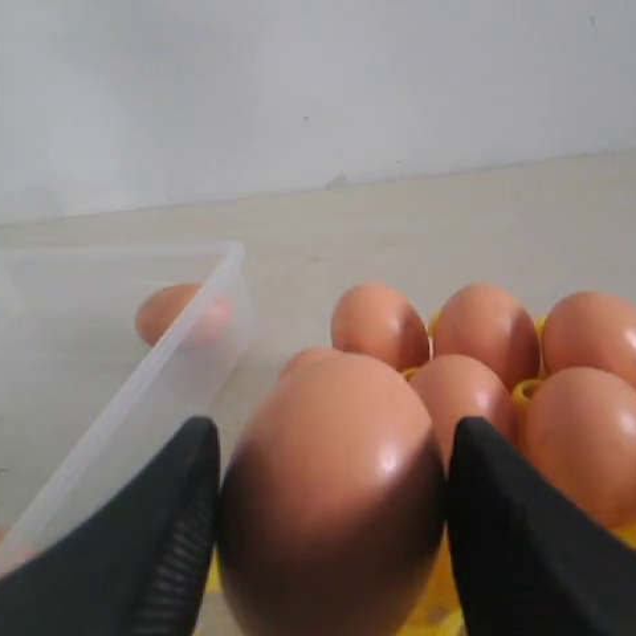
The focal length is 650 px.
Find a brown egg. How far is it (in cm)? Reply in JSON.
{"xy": [333, 500], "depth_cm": 9.8}
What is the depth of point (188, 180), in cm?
60.4
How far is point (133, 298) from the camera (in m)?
0.430
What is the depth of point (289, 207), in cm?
55.6
